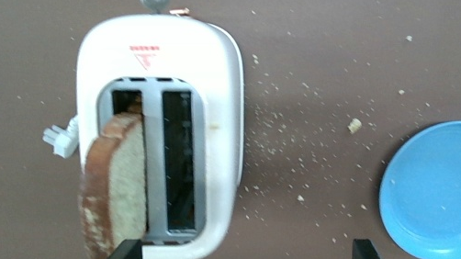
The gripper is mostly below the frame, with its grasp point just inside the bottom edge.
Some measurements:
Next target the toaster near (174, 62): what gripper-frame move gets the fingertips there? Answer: 0.068 m to the left, 0.091 m up and 0.131 m forward.
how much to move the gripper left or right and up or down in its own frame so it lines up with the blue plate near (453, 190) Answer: 0.259 m to the right and 0.073 m down.
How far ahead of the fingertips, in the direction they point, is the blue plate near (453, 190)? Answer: 0.315 m.
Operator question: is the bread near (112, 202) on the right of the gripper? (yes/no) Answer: No.
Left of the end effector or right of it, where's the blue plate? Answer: Right.
